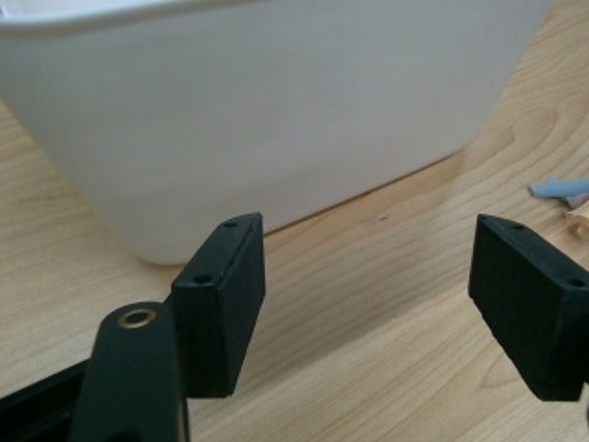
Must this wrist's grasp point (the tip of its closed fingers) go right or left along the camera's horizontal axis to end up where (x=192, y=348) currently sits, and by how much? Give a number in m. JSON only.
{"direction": "left", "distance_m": 0.038}

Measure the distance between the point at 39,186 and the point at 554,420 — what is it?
31.9 cm

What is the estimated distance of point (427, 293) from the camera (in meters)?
0.221

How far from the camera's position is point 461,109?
221 mm

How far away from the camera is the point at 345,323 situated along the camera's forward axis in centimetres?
21.3

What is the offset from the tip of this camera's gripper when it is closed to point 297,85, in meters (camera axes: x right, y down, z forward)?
(-0.018, -0.058, 0.038)

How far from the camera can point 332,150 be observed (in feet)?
0.644

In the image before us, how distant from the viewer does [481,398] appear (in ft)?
0.626

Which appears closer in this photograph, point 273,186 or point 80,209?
point 273,186

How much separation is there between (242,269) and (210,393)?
2.4 cm

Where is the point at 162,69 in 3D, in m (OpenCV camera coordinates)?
(-0.039, -0.046, 0.124)

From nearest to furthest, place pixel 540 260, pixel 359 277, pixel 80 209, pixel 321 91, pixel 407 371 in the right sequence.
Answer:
pixel 540 260 < pixel 321 91 < pixel 407 371 < pixel 359 277 < pixel 80 209

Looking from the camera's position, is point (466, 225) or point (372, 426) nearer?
point (372, 426)

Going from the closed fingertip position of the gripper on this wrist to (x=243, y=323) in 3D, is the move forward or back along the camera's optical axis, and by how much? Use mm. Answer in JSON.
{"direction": "back", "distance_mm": 27}

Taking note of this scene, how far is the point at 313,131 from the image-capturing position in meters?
0.178

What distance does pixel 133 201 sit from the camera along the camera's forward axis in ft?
0.563

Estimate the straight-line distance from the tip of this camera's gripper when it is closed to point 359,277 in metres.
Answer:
0.119

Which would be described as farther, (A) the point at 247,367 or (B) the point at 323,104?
(A) the point at 247,367

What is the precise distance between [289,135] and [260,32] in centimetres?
5.2

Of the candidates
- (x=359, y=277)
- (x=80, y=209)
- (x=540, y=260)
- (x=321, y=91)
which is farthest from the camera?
(x=80, y=209)

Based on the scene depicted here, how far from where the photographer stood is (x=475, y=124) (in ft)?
0.807

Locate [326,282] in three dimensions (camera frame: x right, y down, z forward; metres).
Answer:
(0.019, 0.035, 0.226)

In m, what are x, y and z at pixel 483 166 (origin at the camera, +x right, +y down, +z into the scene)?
(0.134, -0.039, 0.273)

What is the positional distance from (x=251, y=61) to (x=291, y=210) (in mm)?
104

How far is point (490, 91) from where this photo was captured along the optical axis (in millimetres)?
221

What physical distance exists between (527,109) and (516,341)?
290 mm

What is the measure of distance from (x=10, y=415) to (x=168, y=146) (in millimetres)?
103
